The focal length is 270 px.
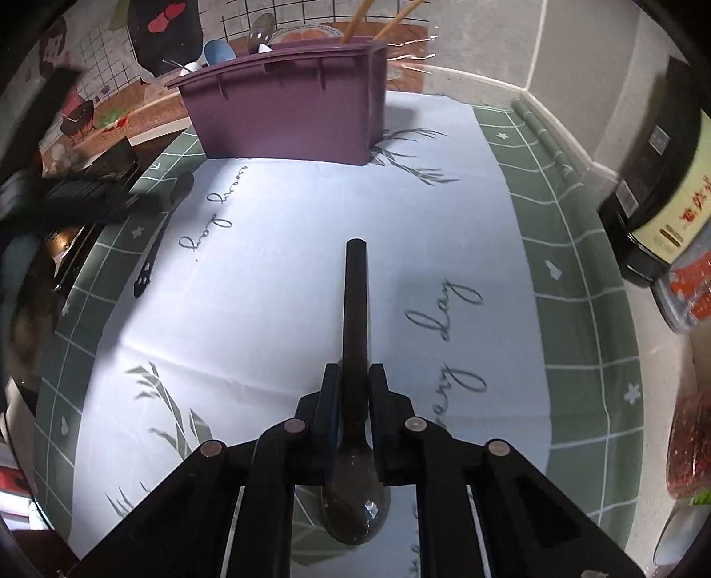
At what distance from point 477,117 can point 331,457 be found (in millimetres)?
380

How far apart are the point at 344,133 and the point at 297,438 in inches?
8.02

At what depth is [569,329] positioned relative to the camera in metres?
0.134

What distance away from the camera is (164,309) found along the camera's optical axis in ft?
0.493

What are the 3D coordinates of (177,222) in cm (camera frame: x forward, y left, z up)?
(19.1, 15.1, 6.8)

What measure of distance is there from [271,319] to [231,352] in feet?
0.095

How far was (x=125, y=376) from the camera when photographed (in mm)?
127

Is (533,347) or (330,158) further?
(330,158)

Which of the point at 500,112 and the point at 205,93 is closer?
the point at 205,93

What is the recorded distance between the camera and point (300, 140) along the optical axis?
0.645ft

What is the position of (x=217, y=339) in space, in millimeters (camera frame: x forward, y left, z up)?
(140, 77, -21)

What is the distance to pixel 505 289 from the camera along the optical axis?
151mm

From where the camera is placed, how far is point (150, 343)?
0.139 m

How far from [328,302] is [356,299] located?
0.052 ft

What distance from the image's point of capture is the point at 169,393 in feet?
0.408

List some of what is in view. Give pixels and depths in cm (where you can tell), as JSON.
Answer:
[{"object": "white mat", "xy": [276, 284], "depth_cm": 15.6}, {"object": "dark spoon", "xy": [355, 337], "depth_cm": 13.4}, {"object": "purple organizer", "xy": [289, 116], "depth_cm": 17.7}, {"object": "dark bottle", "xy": [657, 195]}, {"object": "blue scoop", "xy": [220, 51]}]

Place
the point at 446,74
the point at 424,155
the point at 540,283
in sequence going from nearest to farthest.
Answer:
the point at 540,283, the point at 424,155, the point at 446,74

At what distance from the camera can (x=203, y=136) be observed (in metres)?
0.209
